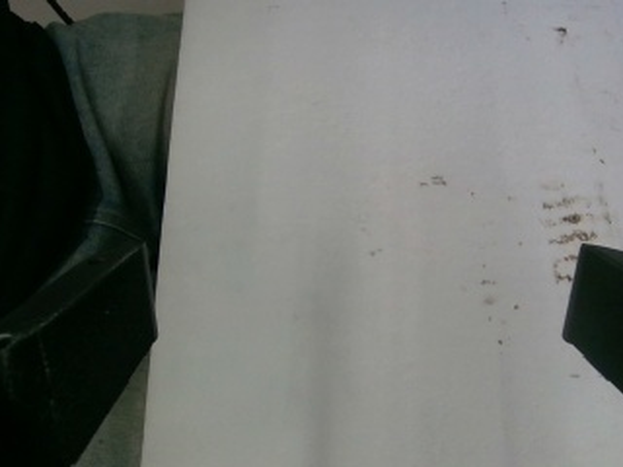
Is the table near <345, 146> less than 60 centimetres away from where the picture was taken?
Yes.

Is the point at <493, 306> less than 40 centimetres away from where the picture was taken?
Yes.

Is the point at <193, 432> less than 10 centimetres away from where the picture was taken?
No.

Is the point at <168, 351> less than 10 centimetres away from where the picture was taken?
No.

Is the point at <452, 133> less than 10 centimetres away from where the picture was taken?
No.

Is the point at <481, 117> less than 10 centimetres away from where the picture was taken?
No.

